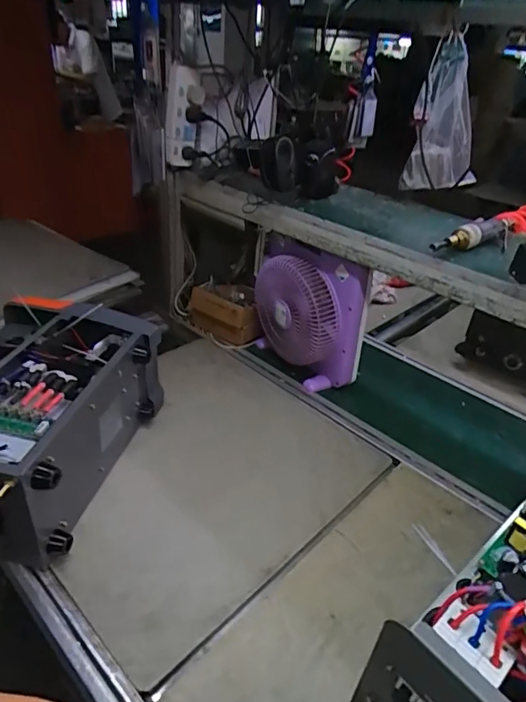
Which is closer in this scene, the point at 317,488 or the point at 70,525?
the point at 70,525

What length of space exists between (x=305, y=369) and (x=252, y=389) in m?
0.14

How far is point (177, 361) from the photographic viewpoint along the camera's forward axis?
118.8 centimetres

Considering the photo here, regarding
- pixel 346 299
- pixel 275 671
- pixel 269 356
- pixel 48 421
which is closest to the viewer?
pixel 275 671

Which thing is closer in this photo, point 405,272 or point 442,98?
point 405,272

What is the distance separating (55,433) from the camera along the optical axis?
0.69m

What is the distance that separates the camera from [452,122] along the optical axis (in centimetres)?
110.5

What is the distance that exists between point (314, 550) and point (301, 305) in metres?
0.56

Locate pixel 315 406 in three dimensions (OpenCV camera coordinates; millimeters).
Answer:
(121, 128, 1102)

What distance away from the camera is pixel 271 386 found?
3.761 feet

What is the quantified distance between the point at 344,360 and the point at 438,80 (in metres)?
0.66

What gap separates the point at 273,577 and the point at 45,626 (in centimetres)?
32.6

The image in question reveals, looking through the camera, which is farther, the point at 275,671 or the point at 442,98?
the point at 442,98

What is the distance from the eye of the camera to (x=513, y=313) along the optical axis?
30.03 inches

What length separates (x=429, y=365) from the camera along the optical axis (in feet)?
4.18

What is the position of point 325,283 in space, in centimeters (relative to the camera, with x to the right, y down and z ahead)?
(13.9, -14.9, 106.4)

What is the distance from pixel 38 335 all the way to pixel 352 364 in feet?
2.20

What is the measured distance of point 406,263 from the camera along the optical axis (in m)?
0.87

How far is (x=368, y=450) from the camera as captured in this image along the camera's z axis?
994 mm

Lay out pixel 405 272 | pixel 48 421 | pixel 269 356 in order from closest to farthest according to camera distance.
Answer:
pixel 48 421 → pixel 405 272 → pixel 269 356

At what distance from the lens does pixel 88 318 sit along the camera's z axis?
922 mm

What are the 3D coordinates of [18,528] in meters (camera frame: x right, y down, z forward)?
(-0.336, 0.243, 0.658)

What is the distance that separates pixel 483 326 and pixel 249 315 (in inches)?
24.71
